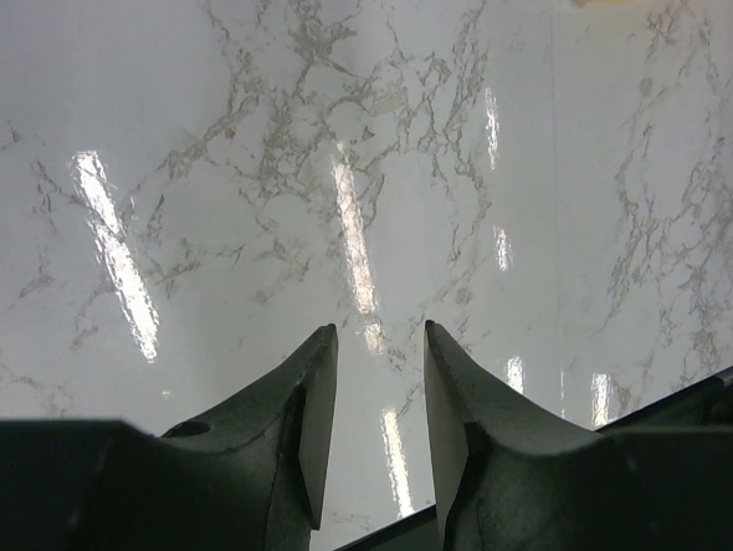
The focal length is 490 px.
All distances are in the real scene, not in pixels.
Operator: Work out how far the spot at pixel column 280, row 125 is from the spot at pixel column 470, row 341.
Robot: 19.3 cm
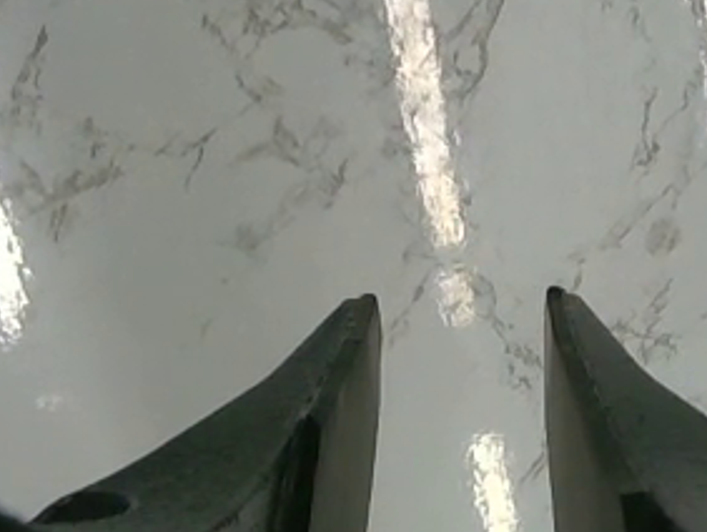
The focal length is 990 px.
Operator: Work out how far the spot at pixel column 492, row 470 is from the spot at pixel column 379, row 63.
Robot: 14.5 cm
